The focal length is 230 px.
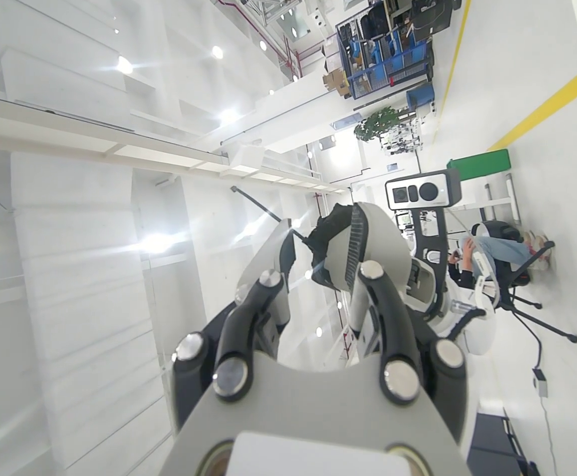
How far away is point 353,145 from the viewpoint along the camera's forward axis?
22.024 feet

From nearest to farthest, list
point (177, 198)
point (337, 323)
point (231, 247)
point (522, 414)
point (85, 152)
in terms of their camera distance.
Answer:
point (522, 414) → point (85, 152) → point (177, 198) → point (231, 247) → point (337, 323)

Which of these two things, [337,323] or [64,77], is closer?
[64,77]

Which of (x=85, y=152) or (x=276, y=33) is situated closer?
(x=85, y=152)

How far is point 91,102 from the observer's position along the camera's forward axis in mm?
3492

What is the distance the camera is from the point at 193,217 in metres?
4.633

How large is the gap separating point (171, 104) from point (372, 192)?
5.718 meters

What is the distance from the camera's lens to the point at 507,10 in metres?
1.309

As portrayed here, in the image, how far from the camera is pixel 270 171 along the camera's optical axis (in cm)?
604.4

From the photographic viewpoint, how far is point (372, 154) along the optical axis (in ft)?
21.342

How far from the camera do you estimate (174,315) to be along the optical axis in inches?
173.04

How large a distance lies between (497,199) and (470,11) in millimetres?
1945

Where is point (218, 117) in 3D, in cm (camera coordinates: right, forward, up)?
(-157.0, 519.5, 279.7)

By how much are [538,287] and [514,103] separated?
161.0 cm

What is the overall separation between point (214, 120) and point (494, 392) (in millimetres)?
7564

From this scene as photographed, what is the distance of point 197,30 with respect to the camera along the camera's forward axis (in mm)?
4545

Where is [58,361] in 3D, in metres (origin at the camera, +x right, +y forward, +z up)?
(-2.838, 3.375, -1.519)

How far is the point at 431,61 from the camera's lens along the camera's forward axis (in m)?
3.537

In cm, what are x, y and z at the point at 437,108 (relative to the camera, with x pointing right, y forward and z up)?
(290.8, 379.1, 251.8)

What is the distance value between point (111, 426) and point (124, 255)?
7.711ft

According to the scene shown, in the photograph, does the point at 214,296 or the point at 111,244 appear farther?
the point at 214,296

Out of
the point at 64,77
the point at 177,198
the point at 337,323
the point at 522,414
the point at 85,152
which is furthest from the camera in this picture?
the point at 337,323

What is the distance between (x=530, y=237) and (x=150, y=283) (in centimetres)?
510.7
